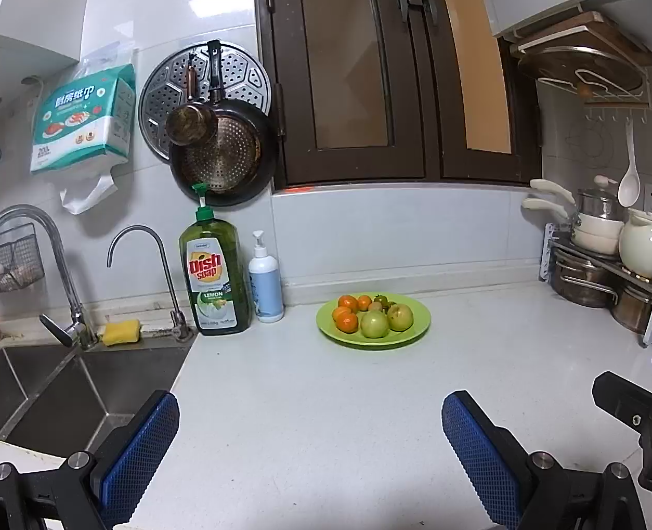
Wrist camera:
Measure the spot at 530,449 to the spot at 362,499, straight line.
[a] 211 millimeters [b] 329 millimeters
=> [a] 211 millimeters
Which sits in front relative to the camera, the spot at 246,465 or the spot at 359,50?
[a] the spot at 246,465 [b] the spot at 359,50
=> [a] the spot at 246,465
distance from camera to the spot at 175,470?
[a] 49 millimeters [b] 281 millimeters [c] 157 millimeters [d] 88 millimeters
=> [b] 281 millimeters
